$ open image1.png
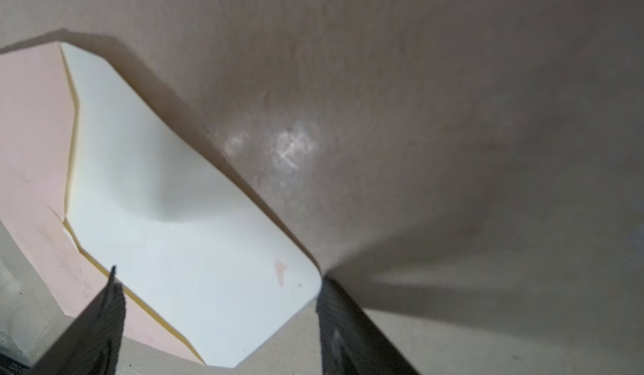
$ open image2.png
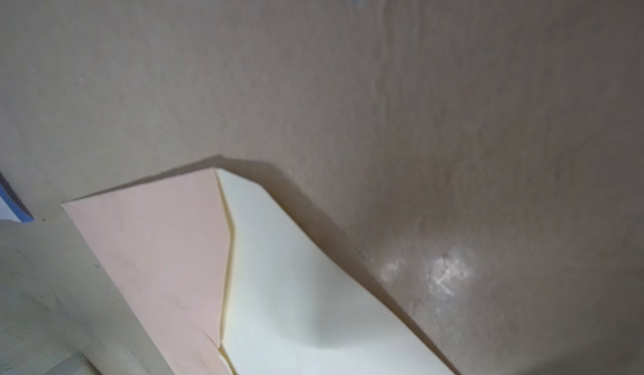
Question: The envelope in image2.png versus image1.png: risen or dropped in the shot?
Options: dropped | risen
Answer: dropped

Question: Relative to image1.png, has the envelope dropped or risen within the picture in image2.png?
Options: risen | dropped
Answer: dropped

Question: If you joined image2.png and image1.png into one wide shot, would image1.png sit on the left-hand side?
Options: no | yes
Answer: no

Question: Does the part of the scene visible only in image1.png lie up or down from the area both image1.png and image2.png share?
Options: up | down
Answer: down

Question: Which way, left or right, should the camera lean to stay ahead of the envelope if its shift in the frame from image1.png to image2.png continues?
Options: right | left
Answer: right

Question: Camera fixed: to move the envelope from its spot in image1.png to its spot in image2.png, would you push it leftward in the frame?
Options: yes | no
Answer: no

